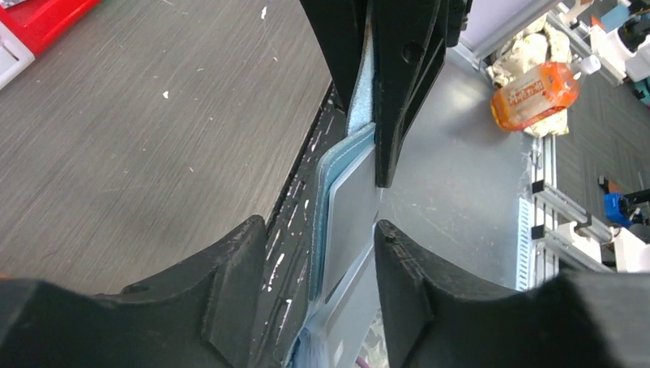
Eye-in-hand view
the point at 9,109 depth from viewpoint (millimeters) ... 362
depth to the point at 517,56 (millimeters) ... 797
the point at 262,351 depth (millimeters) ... 400
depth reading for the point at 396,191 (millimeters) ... 578
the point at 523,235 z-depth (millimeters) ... 702
